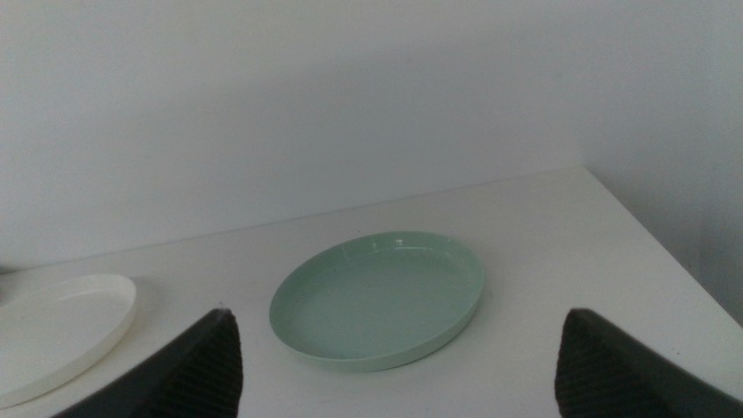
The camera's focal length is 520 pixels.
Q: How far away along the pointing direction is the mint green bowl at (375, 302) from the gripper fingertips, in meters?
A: 0.297 meters.
